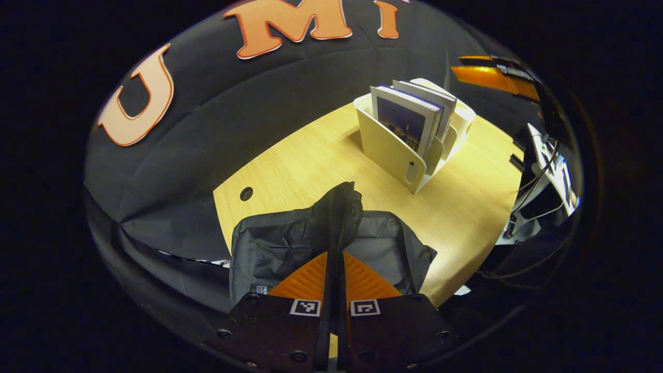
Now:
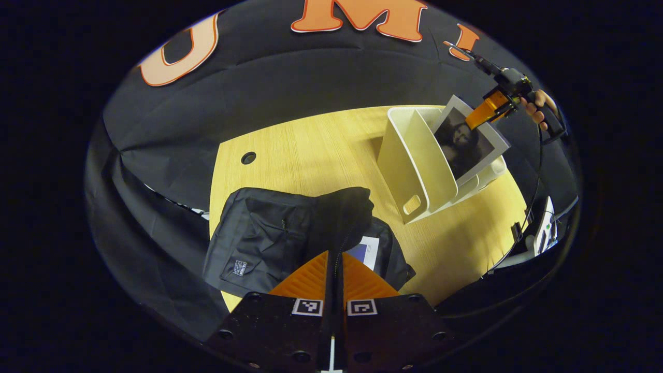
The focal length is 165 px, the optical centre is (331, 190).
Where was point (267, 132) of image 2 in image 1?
[253, 164]
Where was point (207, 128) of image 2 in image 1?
[196, 177]
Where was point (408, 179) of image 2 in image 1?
[399, 153]
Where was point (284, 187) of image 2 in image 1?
[293, 206]
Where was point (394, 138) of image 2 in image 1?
[369, 123]
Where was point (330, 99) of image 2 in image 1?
[297, 115]
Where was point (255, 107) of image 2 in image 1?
[233, 144]
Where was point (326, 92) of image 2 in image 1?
[291, 110]
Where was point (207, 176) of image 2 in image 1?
[213, 226]
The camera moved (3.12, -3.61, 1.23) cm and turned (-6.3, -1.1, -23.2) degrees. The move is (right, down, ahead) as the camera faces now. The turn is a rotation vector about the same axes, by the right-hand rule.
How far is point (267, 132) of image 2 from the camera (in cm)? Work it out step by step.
Same point in image 1: (253, 164)
Lens distortion: too large to triangulate
Estimated depth ~ 56.4 cm
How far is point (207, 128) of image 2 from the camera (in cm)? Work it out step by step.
Same point in image 1: (196, 177)
Lens distortion: too large to triangulate
Estimated depth ~ 44.4 cm
